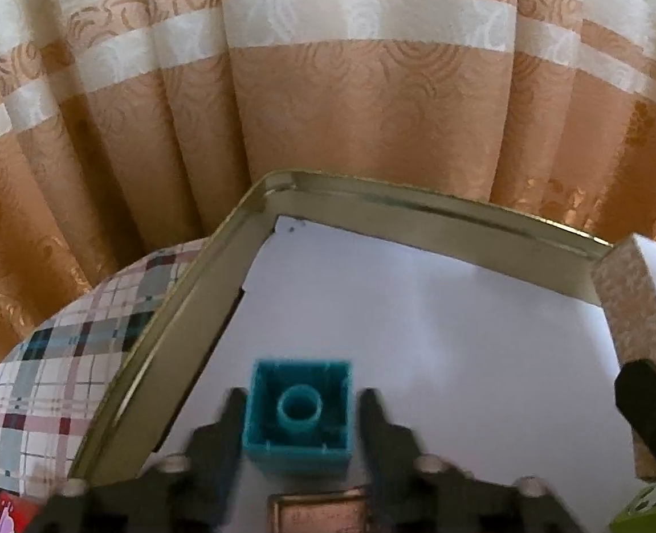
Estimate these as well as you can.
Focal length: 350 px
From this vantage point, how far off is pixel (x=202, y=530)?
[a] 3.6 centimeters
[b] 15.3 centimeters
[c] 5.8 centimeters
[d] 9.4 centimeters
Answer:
[c]
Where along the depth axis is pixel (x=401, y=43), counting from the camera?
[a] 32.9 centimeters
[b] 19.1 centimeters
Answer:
[b]
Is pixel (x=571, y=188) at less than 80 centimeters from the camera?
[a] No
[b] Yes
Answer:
[b]
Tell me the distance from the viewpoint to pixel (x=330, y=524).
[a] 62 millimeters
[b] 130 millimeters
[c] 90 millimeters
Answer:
[c]
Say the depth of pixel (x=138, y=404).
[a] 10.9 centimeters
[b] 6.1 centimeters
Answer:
[a]
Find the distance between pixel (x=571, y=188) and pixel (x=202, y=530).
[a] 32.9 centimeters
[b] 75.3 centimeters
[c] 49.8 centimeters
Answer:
[c]
